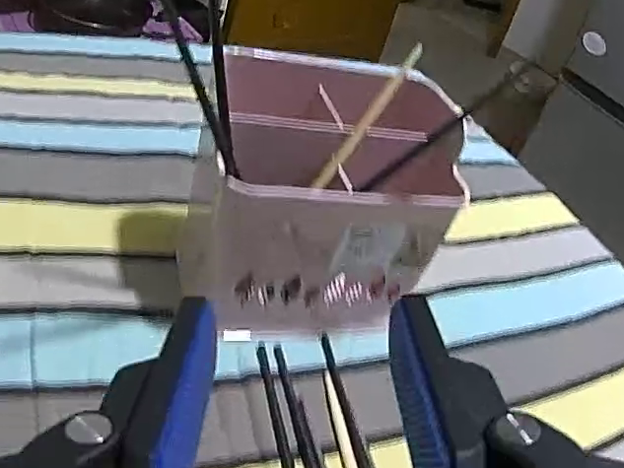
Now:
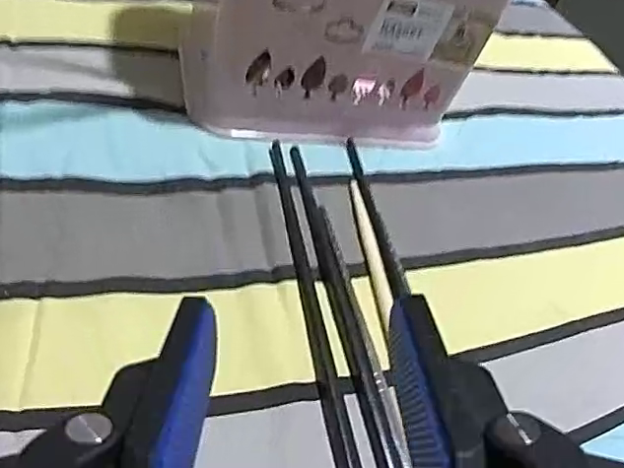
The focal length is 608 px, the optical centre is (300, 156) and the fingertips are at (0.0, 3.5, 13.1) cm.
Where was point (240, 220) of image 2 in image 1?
[234, 413]
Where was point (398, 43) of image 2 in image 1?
[360, 259]
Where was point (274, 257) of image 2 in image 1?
[262, 443]
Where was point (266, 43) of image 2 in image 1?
[250, 267]
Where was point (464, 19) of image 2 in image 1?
[417, 235]
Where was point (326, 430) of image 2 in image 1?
out of view
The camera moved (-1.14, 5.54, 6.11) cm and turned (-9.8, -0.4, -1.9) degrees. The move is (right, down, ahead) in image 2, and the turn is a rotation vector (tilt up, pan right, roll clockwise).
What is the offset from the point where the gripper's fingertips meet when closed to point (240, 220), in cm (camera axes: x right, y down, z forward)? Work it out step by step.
Match in image 1: (234, 413)
Lens distortion: too large to triangulate
Depth ≈ 26.0 cm
Right of the camera = (x - centre x) * depth / focal length = (240 - 300) * 26.0 / 608 = -2.6 cm
Down from the camera = (y - centre y) * depth / focal length = (220 - 156) * 26.0 / 608 = 2.7 cm
From the fingertips = (right, down, depth) - fingertips = (-2.6, 2.7, 26.0) - (0.0, 3.5, 13.1) = (-2.6, -0.8, 12.9) cm
Between the fingers? no
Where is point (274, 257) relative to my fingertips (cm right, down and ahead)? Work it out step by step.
Match in image 1: (262, 443)
Lens distortion: too large to triangulate
Depth ≈ 25.2 cm
Right of the camera = (x - centre x) * depth / focal length = (274 - 300) * 25.2 / 608 = -1.1 cm
Down from the camera = (y - centre y) * depth / focal length = (257 - 156) * 25.2 / 608 = 4.2 cm
From the fingertips = (right, down, depth) - fingertips = (-1.1, 4.2, 25.2) - (0.0, 3.5, 13.1) = (-1.1, 0.7, 12.1) cm
Between the fingers? no
